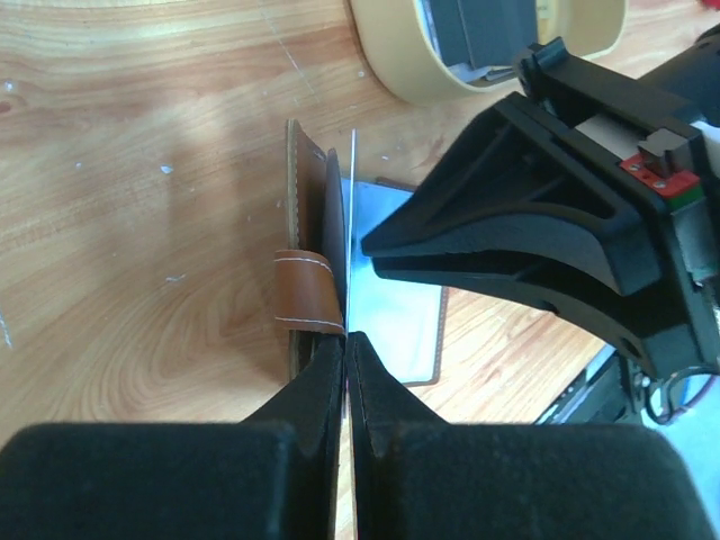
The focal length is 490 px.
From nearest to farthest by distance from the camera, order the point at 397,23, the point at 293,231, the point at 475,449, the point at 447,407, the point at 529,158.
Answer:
the point at 475,449 < the point at 293,231 < the point at 529,158 < the point at 397,23 < the point at 447,407

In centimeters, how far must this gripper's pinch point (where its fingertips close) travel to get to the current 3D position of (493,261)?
6.2

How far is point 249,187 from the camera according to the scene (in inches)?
7.76

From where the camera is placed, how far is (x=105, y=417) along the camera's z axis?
0.551 ft

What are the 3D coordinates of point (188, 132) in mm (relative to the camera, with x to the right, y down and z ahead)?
(-64, -51, 180)

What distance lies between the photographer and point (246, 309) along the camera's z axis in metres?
0.20

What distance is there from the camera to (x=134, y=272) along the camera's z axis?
6.75 inches

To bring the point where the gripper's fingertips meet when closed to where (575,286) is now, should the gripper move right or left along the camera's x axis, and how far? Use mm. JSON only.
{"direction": "right", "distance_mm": 70}

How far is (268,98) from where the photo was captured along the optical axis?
19.9 centimetres

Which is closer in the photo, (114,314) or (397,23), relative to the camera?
(114,314)

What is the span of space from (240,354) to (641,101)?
0.16 m

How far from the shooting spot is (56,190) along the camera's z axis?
0.15 meters

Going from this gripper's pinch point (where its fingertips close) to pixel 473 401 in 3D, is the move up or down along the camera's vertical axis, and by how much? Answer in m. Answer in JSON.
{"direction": "down", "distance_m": 0.060}

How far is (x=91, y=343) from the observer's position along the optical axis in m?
0.16

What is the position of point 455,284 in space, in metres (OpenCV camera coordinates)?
(0.037, 0.005, 0.190)

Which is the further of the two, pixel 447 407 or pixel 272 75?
pixel 447 407

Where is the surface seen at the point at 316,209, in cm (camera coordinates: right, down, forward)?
(-1.4, -1.9, 15.6)

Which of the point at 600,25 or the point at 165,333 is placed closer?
the point at 165,333

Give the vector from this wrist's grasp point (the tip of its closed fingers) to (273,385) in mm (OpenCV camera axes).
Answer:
(-34, 30, 61)

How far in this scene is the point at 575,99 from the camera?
158 mm

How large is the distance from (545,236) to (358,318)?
4.36 inches

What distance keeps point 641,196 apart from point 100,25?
171 mm

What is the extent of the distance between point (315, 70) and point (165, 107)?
7.0 centimetres

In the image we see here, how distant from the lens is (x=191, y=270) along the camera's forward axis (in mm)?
184

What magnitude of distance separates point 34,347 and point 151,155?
7.5 centimetres

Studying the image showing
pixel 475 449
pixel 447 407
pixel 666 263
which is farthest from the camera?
pixel 447 407
